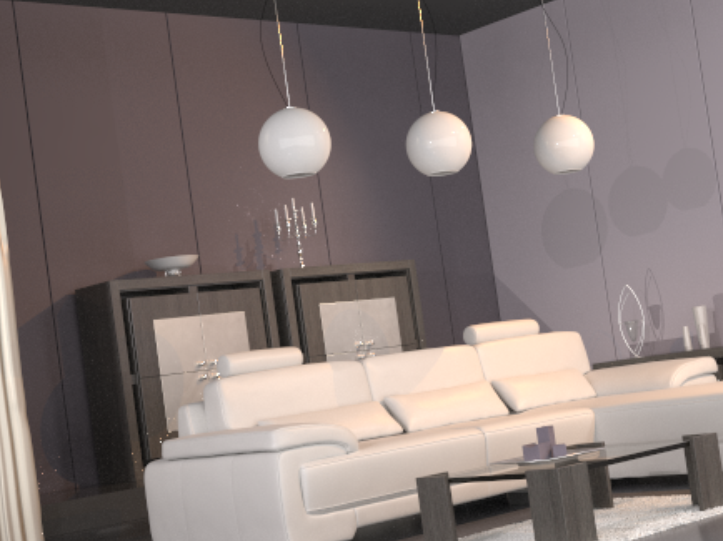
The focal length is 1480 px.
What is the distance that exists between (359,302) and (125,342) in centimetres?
166

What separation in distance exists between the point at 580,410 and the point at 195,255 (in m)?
2.71

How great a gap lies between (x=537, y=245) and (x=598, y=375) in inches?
105

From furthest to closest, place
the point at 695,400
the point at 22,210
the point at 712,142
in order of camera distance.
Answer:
1. the point at 712,142
2. the point at 22,210
3. the point at 695,400

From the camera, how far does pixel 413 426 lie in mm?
6634

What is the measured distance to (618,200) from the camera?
31.4 ft

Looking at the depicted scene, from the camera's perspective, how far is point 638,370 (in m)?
7.36

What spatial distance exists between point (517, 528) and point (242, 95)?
172 inches

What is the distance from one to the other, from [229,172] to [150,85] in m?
0.71

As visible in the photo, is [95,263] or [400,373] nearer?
[400,373]

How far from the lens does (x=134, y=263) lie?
8.54 m

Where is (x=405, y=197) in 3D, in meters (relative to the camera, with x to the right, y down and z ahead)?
(0.30, -0.50, 10.01)

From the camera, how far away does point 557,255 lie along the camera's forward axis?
999 centimetres

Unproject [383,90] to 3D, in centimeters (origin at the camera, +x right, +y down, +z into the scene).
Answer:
(16, -122, 1002)

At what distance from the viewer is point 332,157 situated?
31.6ft

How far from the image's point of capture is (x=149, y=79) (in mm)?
8795

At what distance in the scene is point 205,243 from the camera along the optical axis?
8.89 metres

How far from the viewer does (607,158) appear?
961 centimetres

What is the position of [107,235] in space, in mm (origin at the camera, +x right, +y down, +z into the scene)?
(-1431, -196, 8456)

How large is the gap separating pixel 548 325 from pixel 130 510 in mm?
3864

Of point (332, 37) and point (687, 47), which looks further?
point (332, 37)

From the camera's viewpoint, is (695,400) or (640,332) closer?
(695,400)

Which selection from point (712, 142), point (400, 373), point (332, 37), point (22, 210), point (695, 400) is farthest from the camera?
point (332, 37)
